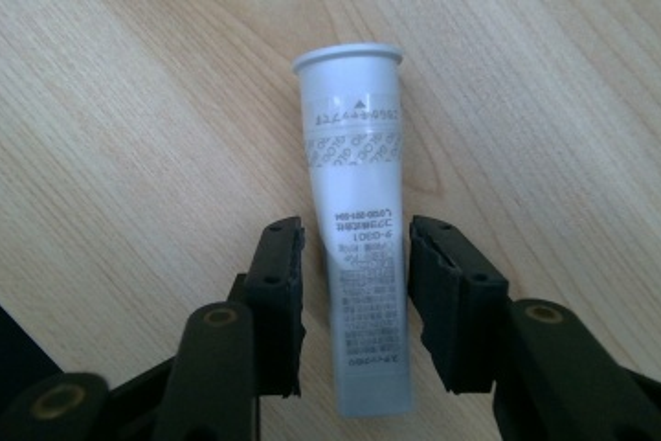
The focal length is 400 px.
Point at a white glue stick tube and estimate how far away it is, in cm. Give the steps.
Location: (346, 72)
Endpoints: (347, 44), (357, 415)
Size in pixels = sqrt((357 - 347)^2 + (415 - 44)^2) = 371 px
Actual size ≈ 8.9 cm
Distance from the camera = focal length * actual size / size in pixels = 400 * 8.9 / 371 = 9.6 cm
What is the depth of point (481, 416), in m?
0.123
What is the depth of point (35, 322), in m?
0.119
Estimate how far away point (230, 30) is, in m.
0.110
